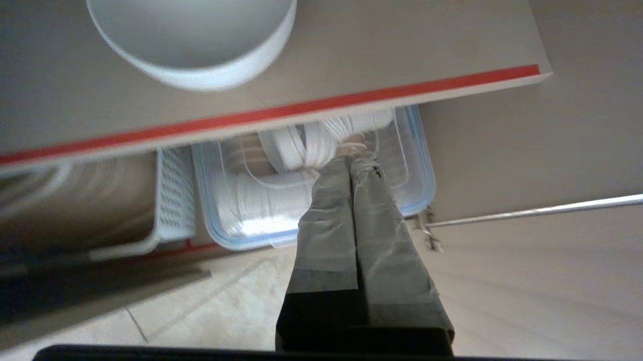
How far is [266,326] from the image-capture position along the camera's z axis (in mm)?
677

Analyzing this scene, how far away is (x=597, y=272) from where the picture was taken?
0.746ft

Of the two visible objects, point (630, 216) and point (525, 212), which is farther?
point (525, 212)

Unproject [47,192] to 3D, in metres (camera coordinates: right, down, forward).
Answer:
(-0.276, 0.010, 0.320)

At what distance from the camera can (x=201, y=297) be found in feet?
2.245

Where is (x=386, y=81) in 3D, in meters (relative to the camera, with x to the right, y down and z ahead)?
(0.048, -0.077, 0.245)

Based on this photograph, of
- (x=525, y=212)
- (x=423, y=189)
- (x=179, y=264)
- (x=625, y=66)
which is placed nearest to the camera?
(x=625, y=66)

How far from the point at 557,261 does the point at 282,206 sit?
0.987 feet

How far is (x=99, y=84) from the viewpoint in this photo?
0.238 m

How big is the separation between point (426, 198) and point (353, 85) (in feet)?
0.766

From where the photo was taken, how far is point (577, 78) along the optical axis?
21.2cm

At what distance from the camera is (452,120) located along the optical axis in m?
0.392

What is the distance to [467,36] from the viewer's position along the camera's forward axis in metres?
0.252

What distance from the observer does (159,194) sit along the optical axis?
0.448 metres

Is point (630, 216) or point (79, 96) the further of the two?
point (79, 96)

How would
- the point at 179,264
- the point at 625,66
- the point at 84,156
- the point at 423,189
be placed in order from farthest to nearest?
the point at 179,264 > the point at 423,189 > the point at 84,156 > the point at 625,66

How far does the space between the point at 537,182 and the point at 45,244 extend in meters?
0.544

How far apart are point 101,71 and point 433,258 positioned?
534 millimetres

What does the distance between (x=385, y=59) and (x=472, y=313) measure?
1.284ft

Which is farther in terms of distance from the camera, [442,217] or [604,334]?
[442,217]

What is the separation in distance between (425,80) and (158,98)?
0.659 ft

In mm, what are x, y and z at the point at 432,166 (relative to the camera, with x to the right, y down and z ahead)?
(149, -22, 438)

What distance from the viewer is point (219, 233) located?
415mm
